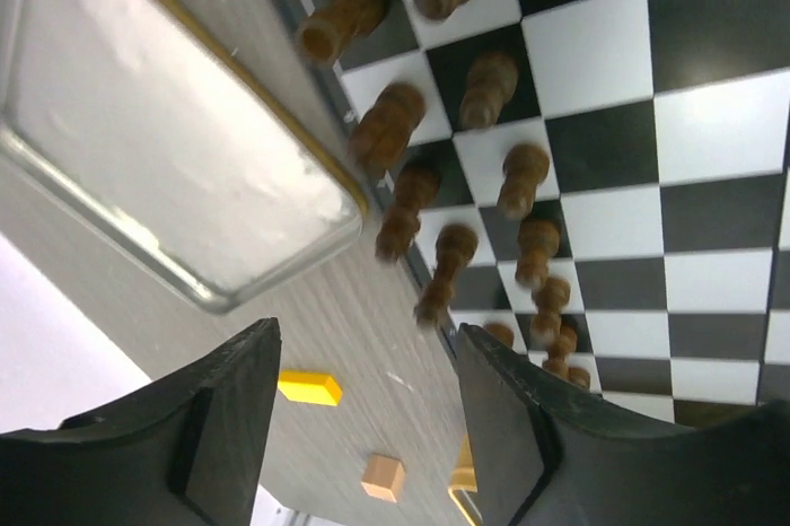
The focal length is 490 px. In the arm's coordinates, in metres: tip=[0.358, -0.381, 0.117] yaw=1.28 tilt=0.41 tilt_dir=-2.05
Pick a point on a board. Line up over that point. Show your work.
Board: at (682, 102)
Spot straight below the gripper: (410, 253)
Gap right in the image ≈ 0.068 m
Gap up in the image ≈ 0.054 m
Image right, in the arm's axes = (cos(yaw), sin(yaw)) = (cos(1.28), sin(1.28)) = (0.287, 0.958)
Image up, in the arm's axes = (-sin(yaw), cos(yaw)) = (-0.958, 0.287)
Move = gap right × image right + gap up × image up = 0.068 × (0.287, 0.958) + 0.054 × (-0.958, 0.287) = (-0.032, 0.081) m
Goal = tip + move = (0.358, -0.381) + (-0.032, 0.081) = (0.326, -0.300) m
Distance to move = √((-0.032)² + 0.081²) = 0.087 m
Already lined up (within 0.02 m)? 0.087 ≥ 0.02, so no
